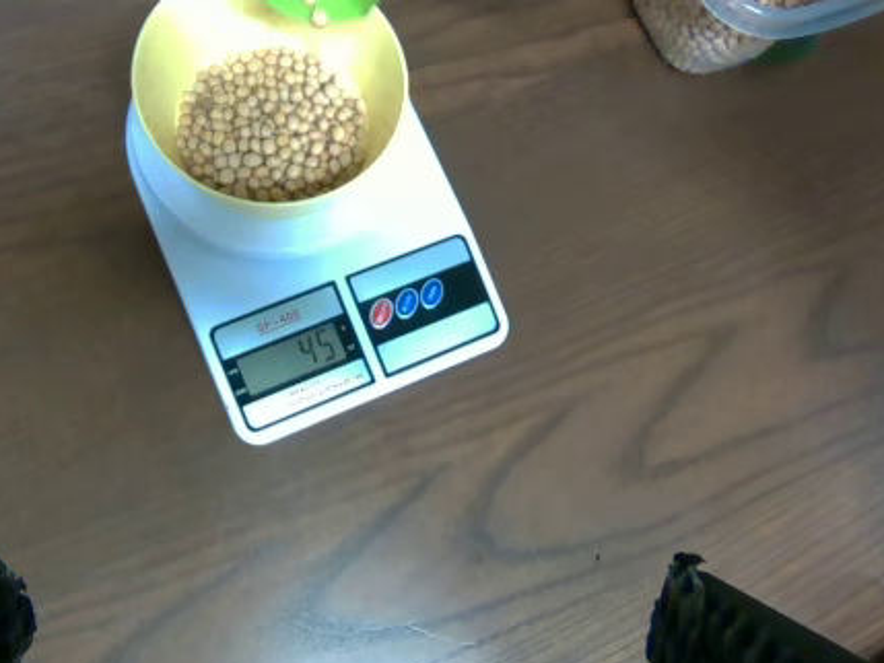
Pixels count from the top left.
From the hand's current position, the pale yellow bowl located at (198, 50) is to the left.
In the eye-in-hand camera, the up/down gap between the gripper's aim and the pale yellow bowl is 70 mm up.
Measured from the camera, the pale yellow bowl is 316 mm away.
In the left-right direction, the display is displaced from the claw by 17 mm left.
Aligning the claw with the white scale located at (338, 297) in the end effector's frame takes 4 mm left and 42 mm down.
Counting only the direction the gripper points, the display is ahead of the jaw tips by 232 mm.
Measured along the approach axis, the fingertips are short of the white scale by 247 mm.
